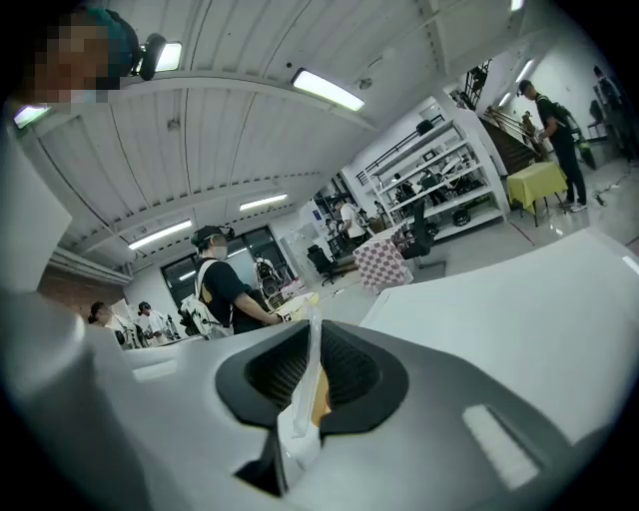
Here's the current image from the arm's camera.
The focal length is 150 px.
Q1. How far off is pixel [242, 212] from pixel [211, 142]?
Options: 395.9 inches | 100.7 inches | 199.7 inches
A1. 100.7 inches

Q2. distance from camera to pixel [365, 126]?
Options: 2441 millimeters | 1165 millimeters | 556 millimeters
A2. 2441 millimeters

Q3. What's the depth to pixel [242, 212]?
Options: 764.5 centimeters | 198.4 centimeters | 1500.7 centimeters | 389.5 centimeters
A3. 389.5 centimeters

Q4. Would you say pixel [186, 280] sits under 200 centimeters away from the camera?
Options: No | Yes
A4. No

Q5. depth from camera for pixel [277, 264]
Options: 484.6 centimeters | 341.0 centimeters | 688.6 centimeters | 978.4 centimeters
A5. 484.6 centimeters

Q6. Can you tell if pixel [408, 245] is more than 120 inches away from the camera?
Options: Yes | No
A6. No

